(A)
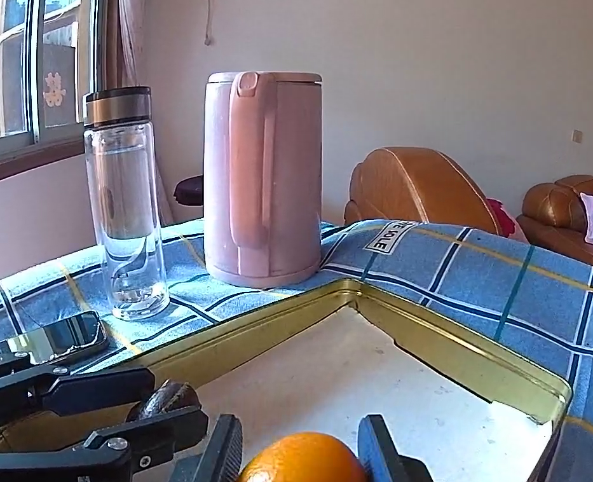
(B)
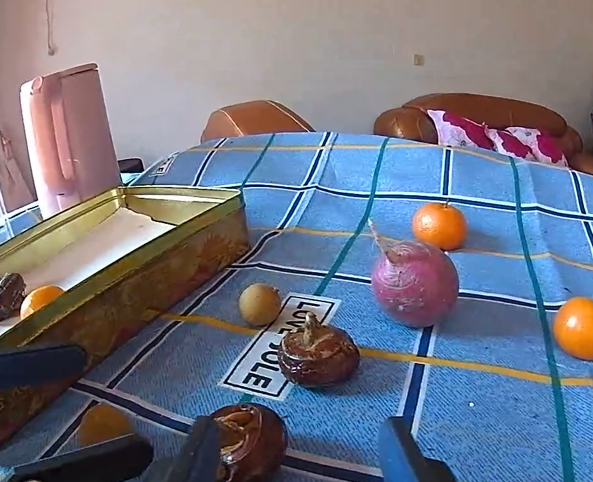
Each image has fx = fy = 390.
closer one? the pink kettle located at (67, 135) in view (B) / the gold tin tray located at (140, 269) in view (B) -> It looks like the gold tin tray is nearer.
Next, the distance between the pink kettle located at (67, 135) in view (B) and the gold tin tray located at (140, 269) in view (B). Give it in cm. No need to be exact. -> Just about 34 cm.
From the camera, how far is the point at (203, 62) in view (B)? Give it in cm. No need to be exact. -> It's about 234 cm away.
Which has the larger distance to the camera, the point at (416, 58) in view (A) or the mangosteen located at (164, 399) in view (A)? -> The point at (416, 58) in view (A).
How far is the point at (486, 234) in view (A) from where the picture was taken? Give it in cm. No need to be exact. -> 41 cm, roughly.
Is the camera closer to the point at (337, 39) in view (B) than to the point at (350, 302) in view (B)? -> no
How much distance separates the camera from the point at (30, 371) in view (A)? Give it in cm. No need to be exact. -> Somewhere near 14 cm.
